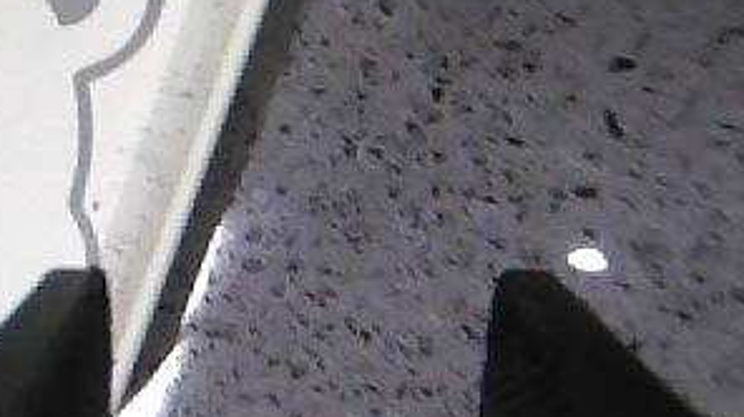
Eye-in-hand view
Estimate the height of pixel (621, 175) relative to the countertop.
0.0cm.

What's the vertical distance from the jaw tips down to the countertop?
7.2cm.

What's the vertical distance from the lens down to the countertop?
18.3cm.

